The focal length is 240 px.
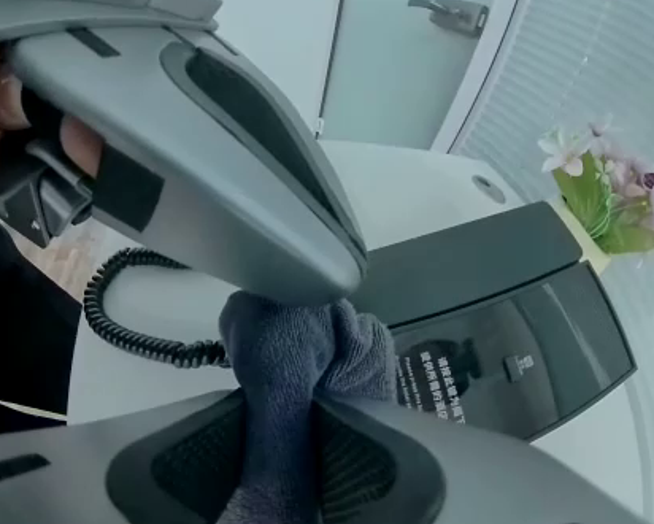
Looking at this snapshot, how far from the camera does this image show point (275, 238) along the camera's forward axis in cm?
5.4

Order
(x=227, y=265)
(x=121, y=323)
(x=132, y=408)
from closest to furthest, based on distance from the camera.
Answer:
(x=227, y=265) → (x=132, y=408) → (x=121, y=323)

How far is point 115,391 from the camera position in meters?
0.096

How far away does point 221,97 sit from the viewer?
0.229 ft

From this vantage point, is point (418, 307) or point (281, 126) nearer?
point (281, 126)

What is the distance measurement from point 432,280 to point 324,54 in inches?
53.94

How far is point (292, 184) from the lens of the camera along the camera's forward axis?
0.206 feet

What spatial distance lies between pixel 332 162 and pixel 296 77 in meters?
1.184

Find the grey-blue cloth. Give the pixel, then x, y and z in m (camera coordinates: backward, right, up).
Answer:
(291, 331), at (-0.095, -0.014, -0.028)

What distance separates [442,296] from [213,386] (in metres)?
0.136

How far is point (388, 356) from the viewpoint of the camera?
4.31 inches

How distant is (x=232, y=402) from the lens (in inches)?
3.21

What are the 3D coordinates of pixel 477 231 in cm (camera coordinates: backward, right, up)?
(-13.8, 9.1, 1.9)

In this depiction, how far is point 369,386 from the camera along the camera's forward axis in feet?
0.340

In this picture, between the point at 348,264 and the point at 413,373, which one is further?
the point at 413,373

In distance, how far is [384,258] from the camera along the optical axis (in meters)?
0.140

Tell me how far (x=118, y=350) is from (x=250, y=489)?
114 mm

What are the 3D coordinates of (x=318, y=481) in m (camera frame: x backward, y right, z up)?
(-0.084, 0.001, -0.097)
